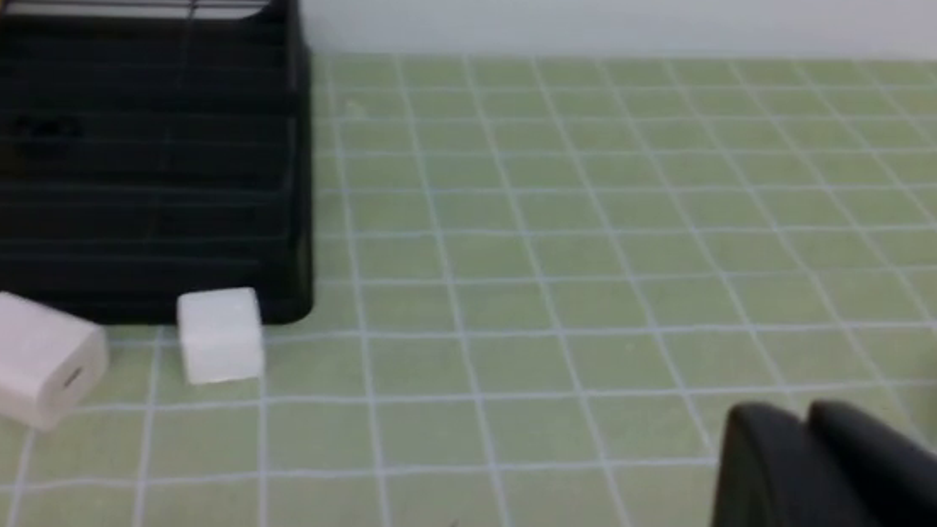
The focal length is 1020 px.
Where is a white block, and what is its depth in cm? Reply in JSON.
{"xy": [24, 361], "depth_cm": 44.3}
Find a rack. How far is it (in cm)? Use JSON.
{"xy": [104, 165], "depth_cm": 57.7}
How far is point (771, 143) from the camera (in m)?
0.71
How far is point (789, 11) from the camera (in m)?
0.79
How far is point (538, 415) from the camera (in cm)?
48.5
